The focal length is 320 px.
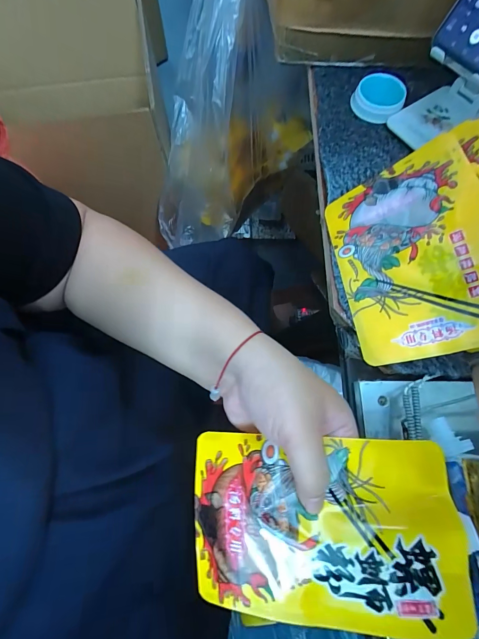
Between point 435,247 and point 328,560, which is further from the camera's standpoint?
point 435,247

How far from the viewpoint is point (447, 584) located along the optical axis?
0.643ft

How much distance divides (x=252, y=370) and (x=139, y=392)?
0.18 meters

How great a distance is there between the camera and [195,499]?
23.4cm

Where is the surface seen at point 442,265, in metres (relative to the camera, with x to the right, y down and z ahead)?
(0.179, -0.047, 0.283)

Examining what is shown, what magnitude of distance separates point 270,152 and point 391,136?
42.5cm

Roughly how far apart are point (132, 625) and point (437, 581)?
0.28 m

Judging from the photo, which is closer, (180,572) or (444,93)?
(180,572)

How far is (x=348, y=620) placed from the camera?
19.8 centimetres

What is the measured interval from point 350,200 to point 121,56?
99.2 centimetres

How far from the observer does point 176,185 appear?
0.68m

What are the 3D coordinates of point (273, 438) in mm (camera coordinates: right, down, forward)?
(22, 79, 210)

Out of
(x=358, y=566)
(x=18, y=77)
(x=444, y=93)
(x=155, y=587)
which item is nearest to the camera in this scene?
(x=358, y=566)

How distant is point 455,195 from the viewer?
0.28m

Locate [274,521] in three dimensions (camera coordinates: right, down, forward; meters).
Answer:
(0.024, 0.138, 0.216)

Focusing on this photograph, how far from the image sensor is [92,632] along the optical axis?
267 millimetres

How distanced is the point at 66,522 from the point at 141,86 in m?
0.95

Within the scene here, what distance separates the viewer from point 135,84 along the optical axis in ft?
2.68

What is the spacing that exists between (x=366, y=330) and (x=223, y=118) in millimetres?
468

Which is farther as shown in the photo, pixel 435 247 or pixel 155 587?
pixel 155 587

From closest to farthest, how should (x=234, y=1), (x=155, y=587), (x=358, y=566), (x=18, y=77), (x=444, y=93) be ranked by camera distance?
(x=358, y=566)
(x=155, y=587)
(x=444, y=93)
(x=234, y=1)
(x=18, y=77)

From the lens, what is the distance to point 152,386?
1.156 feet

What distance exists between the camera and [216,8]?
0.44 m
